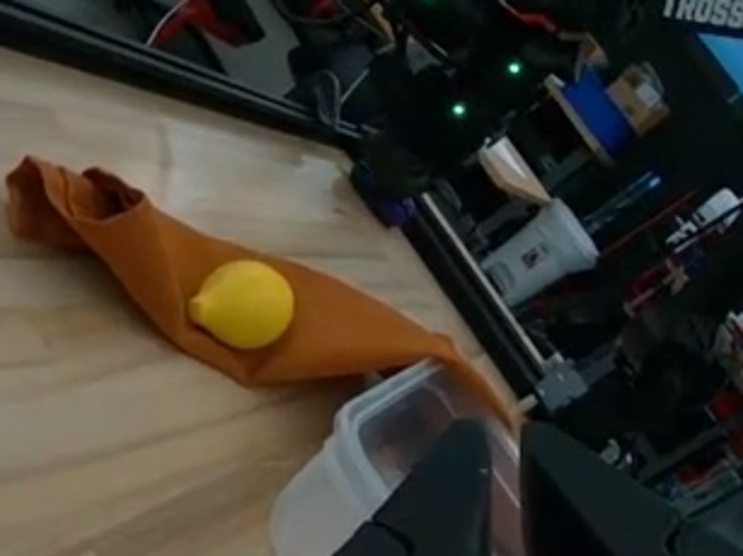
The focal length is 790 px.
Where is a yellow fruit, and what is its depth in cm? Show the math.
Location: (243, 303)
Edges: (209, 278), (284, 331)
Size in pixels = √((284 - 209)² + (331 - 278)²) = 92 px
True size ≈ 4.5 cm
Depth = focal length × true size / size in pixels = 790 × 4.5 / 92 = 38.6 cm
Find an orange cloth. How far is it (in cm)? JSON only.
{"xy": [81, 213], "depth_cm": 31.4}
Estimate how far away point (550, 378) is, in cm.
79.8
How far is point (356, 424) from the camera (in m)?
0.310
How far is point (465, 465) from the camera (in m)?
0.089
